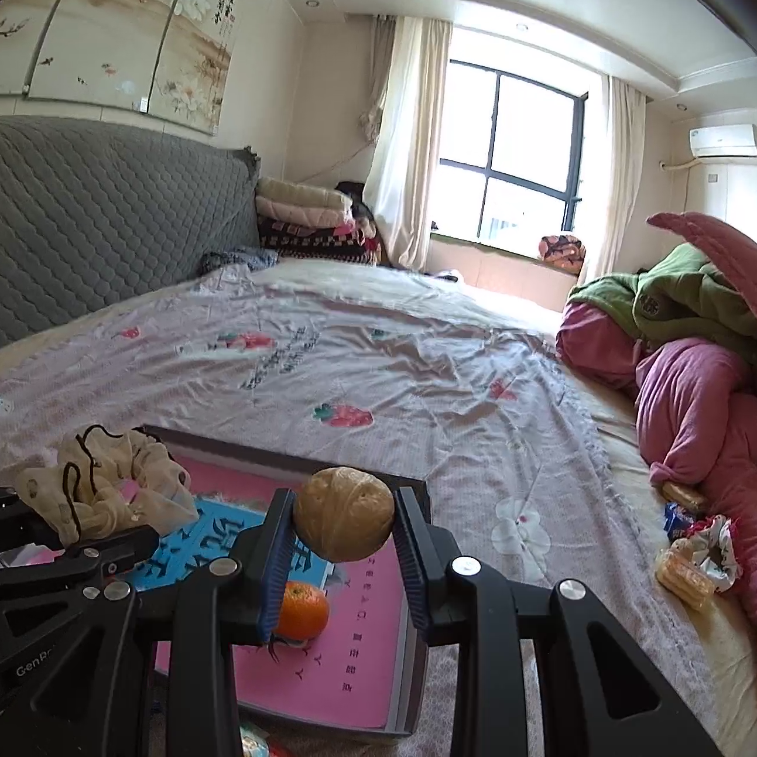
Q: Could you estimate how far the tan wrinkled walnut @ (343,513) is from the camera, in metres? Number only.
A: 0.102
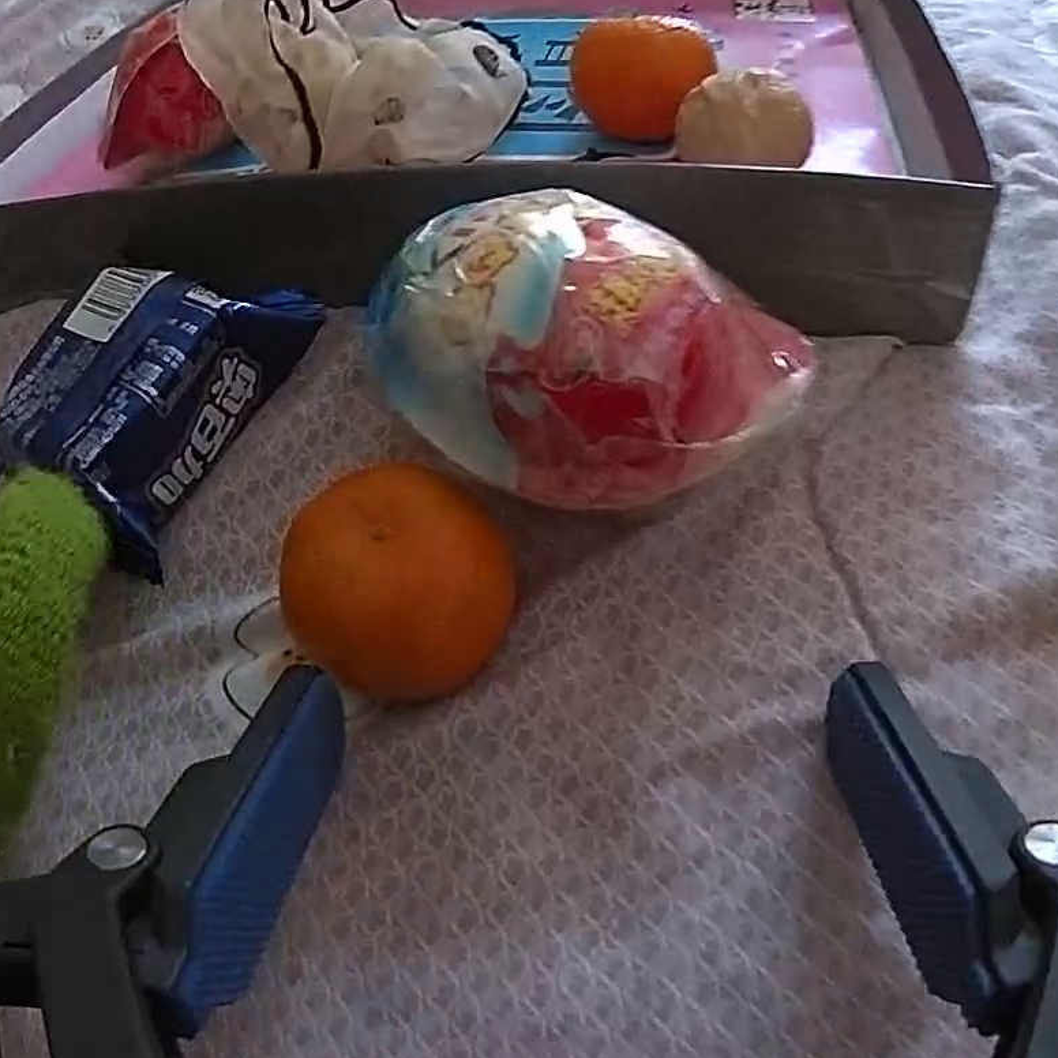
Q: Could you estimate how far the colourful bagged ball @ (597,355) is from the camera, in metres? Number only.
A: 0.116
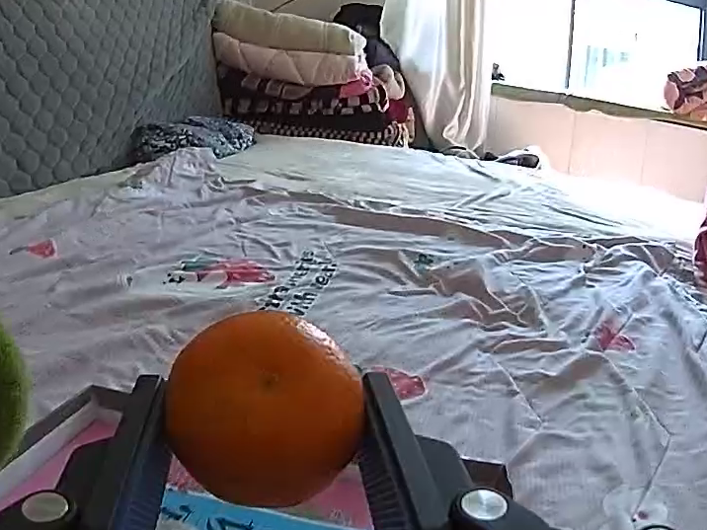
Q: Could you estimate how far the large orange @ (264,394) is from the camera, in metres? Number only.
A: 0.104
